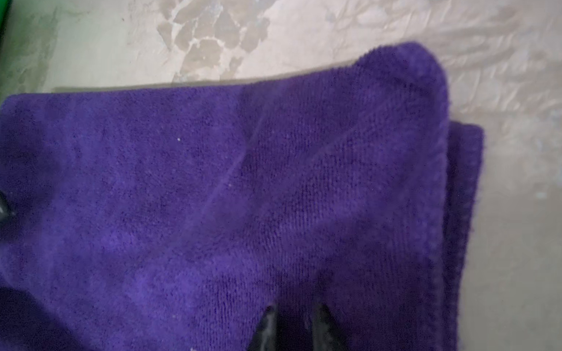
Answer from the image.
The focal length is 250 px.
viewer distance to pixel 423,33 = 0.100 metres
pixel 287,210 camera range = 0.098 metres
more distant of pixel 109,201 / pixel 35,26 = pixel 35,26
